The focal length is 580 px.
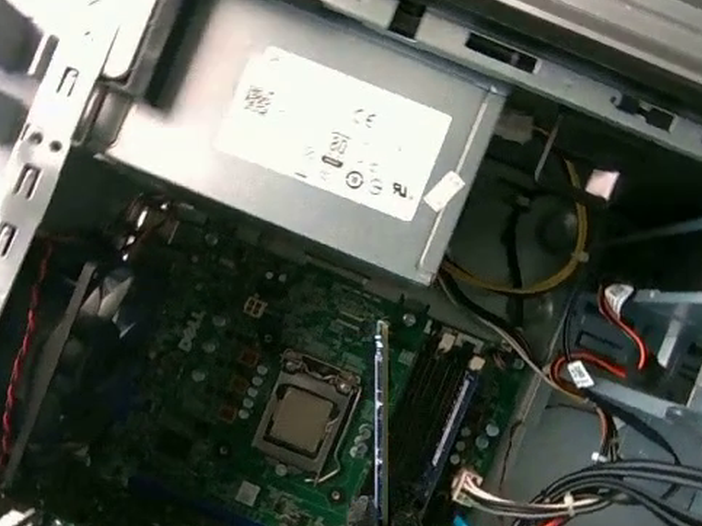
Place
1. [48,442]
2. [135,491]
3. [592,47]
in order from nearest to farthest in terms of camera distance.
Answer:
[592,47] < [48,442] < [135,491]

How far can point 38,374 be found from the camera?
0.211m

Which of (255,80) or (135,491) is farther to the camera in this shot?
(135,491)

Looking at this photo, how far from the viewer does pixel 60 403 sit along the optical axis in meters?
0.242

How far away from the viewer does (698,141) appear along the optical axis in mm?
209

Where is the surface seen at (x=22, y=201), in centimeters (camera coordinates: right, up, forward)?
(-11.5, 2.2, 20.2)

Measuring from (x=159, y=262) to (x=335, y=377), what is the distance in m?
0.123

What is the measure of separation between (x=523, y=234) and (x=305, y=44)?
0.206 meters

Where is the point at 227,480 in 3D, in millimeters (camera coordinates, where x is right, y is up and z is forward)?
(-77, -135, 349)

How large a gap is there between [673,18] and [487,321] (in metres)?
0.198

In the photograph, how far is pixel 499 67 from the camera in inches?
8.24

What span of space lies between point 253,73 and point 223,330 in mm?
181

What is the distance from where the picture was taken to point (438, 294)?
364 millimetres

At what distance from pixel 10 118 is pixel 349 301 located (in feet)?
0.806

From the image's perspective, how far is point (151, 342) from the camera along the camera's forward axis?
35.4 cm

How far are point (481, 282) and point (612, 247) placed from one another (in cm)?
8.9

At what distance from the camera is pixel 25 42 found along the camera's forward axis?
37.4 centimetres

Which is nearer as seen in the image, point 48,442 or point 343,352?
point 48,442

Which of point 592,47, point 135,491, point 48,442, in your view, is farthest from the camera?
point 135,491

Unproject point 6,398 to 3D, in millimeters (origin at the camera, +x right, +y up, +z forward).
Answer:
(-129, -51, 211)

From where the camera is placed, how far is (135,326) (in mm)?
297

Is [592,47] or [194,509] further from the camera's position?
[194,509]

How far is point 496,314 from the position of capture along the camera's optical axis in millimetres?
363
